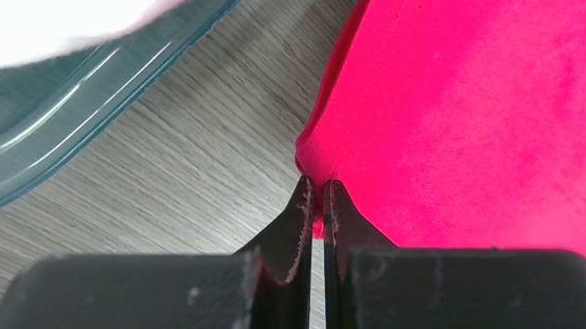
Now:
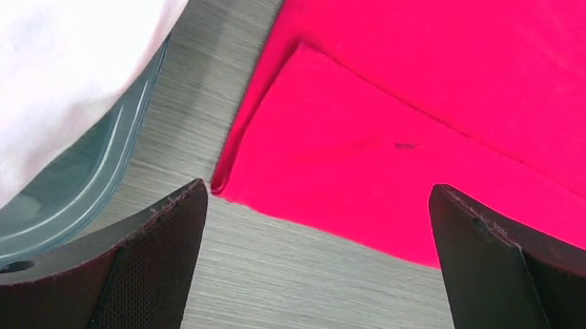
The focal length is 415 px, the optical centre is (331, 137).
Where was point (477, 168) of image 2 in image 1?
hidden
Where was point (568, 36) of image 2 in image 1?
out of view
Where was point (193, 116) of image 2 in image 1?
[240, 63]
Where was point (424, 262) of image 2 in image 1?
out of view
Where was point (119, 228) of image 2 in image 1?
on the gripper
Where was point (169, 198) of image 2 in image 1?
on the gripper
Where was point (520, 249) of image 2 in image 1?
on the gripper
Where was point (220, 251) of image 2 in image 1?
hidden
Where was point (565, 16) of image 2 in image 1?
out of view
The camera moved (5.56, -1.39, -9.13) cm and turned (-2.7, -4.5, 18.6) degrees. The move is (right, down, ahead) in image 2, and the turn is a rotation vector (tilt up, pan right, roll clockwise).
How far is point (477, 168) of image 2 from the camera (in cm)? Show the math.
Match in image 1: hidden, so can't triangulate
Depth by eye ≈ 34.7 cm
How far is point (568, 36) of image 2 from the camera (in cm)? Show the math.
Match in image 1: out of view, so can't triangulate
Depth by eye ≈ 33.9 cm
